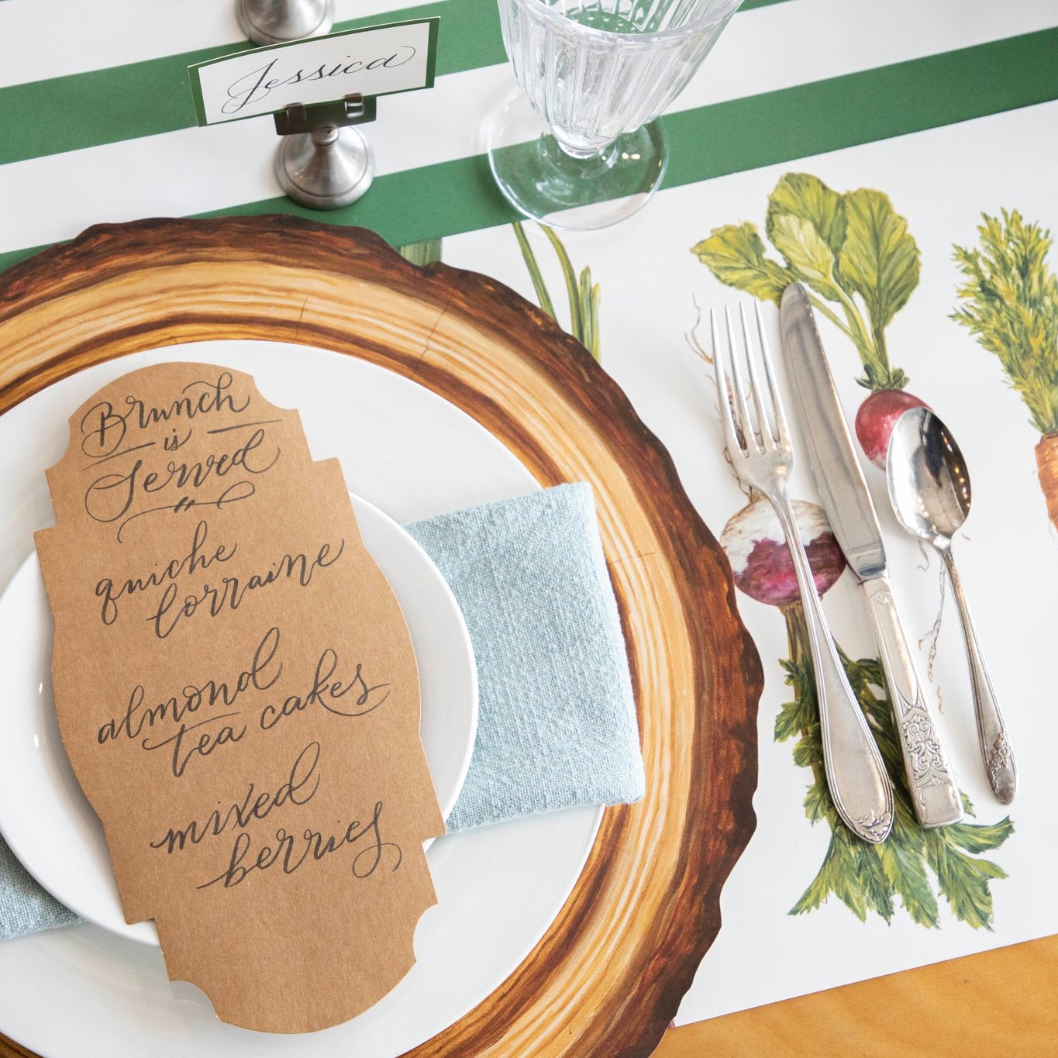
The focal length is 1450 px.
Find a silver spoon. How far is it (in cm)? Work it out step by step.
Location: (936, 522)
Edge pixels: (911, 411), (1009, 801)
Size in the image = √((1009 − 911)² + (801 − 411)²) = 402 px
Real size ≈ 15.7 cm
Depth = focal length × real size ÷ size in the image = 1450 × 15.7 ÷ 402 = 56.6 cm
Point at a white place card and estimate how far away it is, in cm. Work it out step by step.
Location: (315, 70)
Edge pixels: (194, 95), (436, 46)
Size in the image = √((436 − 194)² + (95 − 46)²) = 247 px
Real size ≈ 8.5 cm
Depth = focal length × real size ÷ size in the image = 1450 × 8.5 ÷ 247 = 49.9 cm
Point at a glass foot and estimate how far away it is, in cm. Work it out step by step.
Location: (568, 174)
Edge pixels: (487, 149), (657, 187)
Size in the image = √((657 − 487)² + (187 − 149)²) = 174 px
Real size ≈ 7.1 cm
Depth = focal length × real size ÷ size in the image = 1450 × 7.1 ÷ 174 = 59.2 cm
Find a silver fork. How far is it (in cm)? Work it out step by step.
Location: (832, 681)
Edge pixels: (726, 309), (874, 838)
Size in the image = √((874 − 726)² + (838 − 309)²) = 549 px
Real size ≈ 20.5 cm
Depth = focal length × real size ÷ size in the image = 1450 × 20.5 ÷ 549 = 54.1 cm
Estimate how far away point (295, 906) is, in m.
0.455
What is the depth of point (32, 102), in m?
0.567
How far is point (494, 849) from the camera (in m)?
0.492
